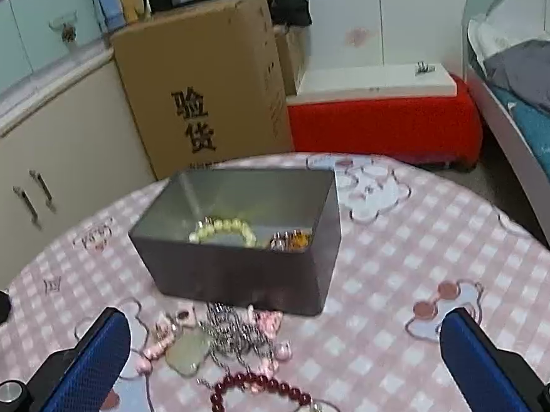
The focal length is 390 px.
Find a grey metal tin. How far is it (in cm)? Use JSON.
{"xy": [317, 272], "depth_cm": 25.4}
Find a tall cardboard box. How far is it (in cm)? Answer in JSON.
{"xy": [216, 84], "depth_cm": 107.8}
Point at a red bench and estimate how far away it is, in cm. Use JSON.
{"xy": [386, 121], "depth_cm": 142.8}
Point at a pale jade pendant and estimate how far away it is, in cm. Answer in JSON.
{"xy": [188, 353], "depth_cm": 25.4}
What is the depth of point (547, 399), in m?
0.059
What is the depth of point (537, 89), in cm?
103.0
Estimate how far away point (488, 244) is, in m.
0.292
